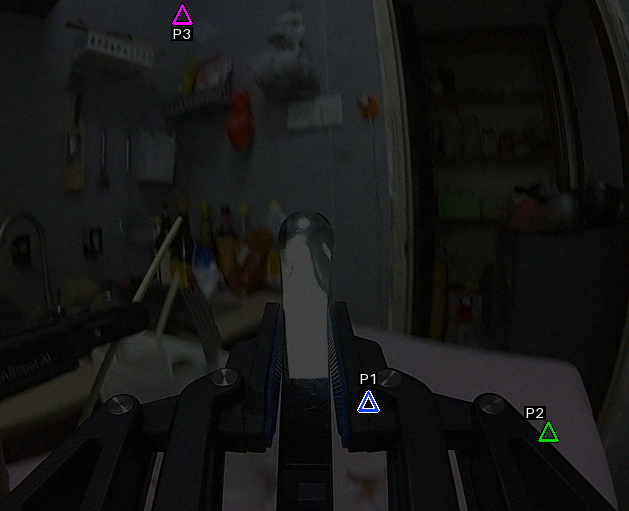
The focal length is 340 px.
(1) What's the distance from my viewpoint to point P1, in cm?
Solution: 7.7 centimeters
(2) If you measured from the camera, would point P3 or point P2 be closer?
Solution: point P2
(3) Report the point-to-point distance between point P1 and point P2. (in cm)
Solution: 34.1 centimeters
